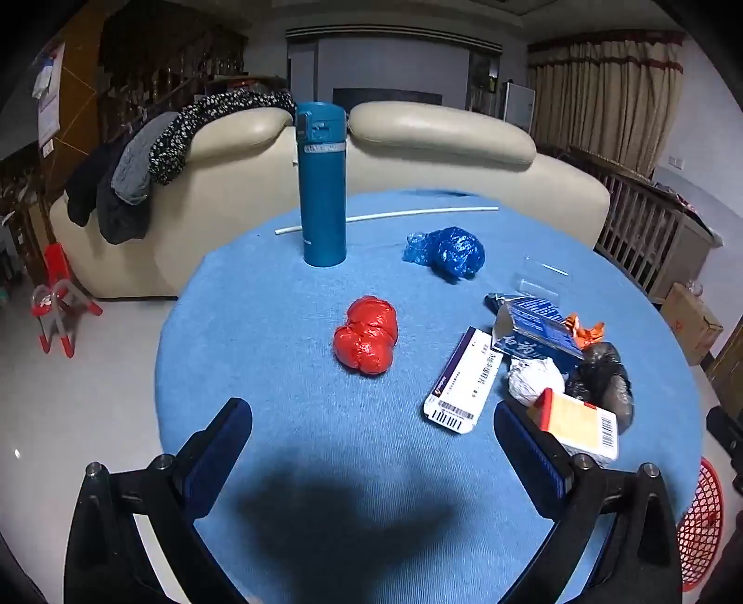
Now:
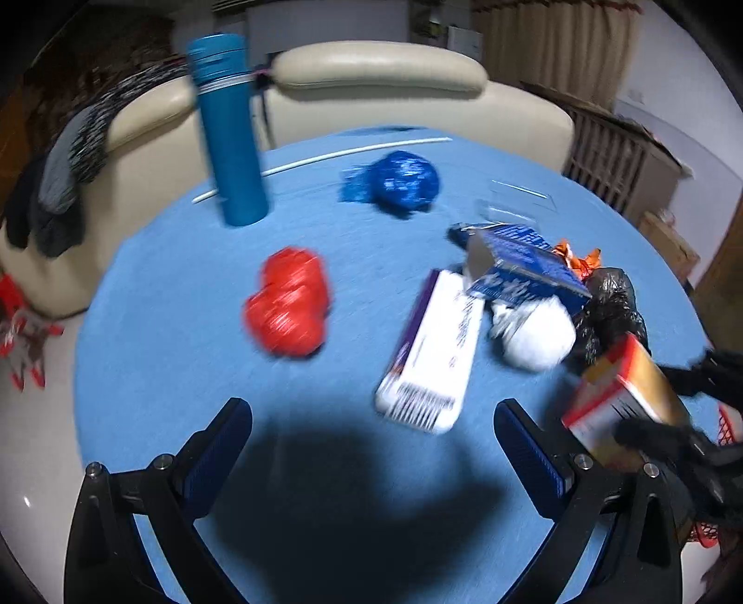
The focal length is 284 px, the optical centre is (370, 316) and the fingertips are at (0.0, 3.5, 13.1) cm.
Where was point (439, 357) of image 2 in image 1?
[466, 389]
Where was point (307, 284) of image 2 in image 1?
[384, 327]
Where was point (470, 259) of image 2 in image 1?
[497, 323]
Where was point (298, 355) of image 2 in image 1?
[369, 374]
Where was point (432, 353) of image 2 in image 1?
[462, 385]
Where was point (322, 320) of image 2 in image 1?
[390, 354]
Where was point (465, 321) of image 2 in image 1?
[487, 367]
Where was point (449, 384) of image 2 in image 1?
[471, 406]
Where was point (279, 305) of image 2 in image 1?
[363, 338]
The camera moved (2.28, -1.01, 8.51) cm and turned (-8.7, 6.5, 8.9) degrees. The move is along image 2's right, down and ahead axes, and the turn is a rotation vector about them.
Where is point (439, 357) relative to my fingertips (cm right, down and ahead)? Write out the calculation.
Match in image 1: (466, 389)
Lens distortion: too large to triangulate
Depth ~ 16.2 cm
Right of the camera ~ 4.1 cm
Down from the camera ~ 2.4 cm
From the fingertips = (right, down, depth) - fingertips = (4.1, 2.4, 16.2) - (0.0, 3.5, 13.1) = (4.1, -1.1, 3.1) cm
Is that point where the fingertips would close? no
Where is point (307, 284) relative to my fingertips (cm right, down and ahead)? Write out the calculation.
Match in image 1: (384, 327)
Lens distortion: small
With the camera's turn undone = (384, 327) rotated by (8.7, -6.5, -8.9) degrees = (350, 284)
Shift in x = 350 - 307 = 43 px
Pixels from centre = 350 - 370 = -20 px
Depth = (focal length * move right - pixels from centre * move ahead) / shift = (284 * 2.28 - (-20) * 8.51) / 43 = (647.52 - (-170.2)) / 43 = 817.72 / 43 = 19.0 cm
Right of the camera = (x - centre x) * depth / focal length = (307 - 370) * 19.0 / 284 = -4.2 cm
Down from the camera = (y - centre y) * depth / focal length = (284 - 316) * 19.0 / 284 = -2.1 cm
From the fingertips = (right, down, depth) - fingertips = (-4.2, -2.1, 19.0) - (0.0, 3.5, 13.1) = (-4.2, -5.6, 5.9) cm
Is that point where the fingertips would close? no
